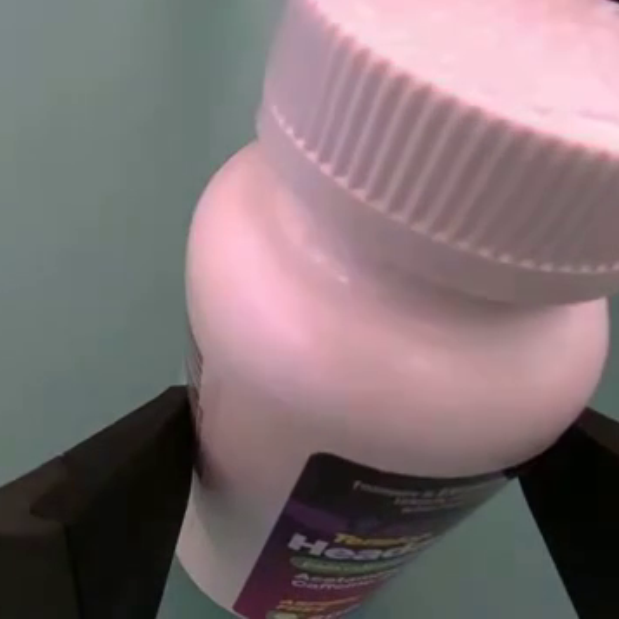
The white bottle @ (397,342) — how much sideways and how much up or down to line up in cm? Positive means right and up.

0.1, 3.1

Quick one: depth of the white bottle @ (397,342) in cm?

6.1

